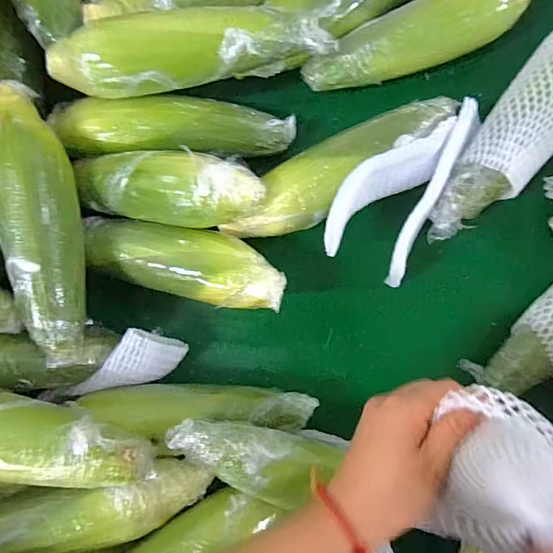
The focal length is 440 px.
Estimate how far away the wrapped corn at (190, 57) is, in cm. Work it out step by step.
Opposite edges: (49, 76), (330, 35)
Real size ≈ 25.4 cm
Size in the image = sqrt((330 - 49)^2 + (76 - 35)^2) = 284 px
Distance = focal length * real size / size in the image = 440 * 25.4 / 284 = 39.4 cm
